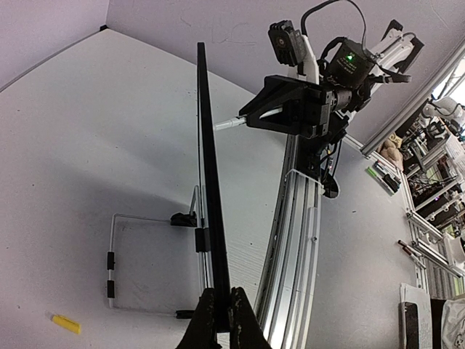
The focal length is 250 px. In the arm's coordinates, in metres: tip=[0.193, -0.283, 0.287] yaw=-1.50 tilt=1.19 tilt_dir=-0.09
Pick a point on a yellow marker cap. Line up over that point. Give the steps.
Yellow marker cap: pixel (73, 326)
Where the gripper would land: (154, 327)
Offset right in the picture ≈ -0.115 m
Offset up in the picture ≈ -0.024 m
Picture right, in the arm's axes = (cos(yaw), sin(yaw)) = (cos(-1.50), sin(-1.50)) = (0.071, -0.997)
Picture up, in the arm's axes = (-sin(yaw), cos(yaw)) = (0.997, 0.071)
Move = offset right * picture right + offset up * picture up = -0.115 * (0.071, -0.997) + (-0.024) * (0.997, 0.071) = (-0.032, 0.113) m
New position = tip + move = (0.193, -0.283) + (-0.032, 0.113) = (0.161, -0.170) m
Length of the move = sqrt((-0.032)^2 + 0.113^2) = 0.117 m
Lined up to begin with (within 0.02 m)? 0.117 >= 0.02, so no
